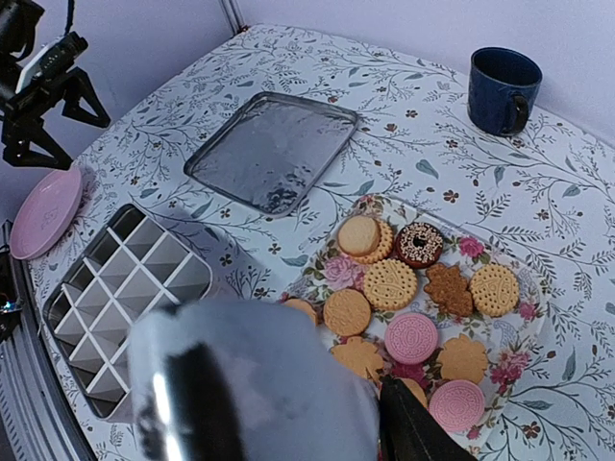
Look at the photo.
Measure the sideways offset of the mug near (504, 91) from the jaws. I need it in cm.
Right by 21.2 cm.
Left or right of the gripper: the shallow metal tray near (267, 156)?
Left.
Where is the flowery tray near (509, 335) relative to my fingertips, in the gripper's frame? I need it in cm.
Right by 17.2 cm, then down by 9.6 cm, then forward by 11.0 cm.
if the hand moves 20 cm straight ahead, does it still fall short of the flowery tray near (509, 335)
No.
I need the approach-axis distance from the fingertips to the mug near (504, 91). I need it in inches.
~10.3 in.
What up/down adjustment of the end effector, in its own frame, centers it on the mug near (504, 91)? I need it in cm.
Up by 9.8 cm.
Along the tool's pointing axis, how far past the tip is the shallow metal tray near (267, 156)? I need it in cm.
~34.4 cm.
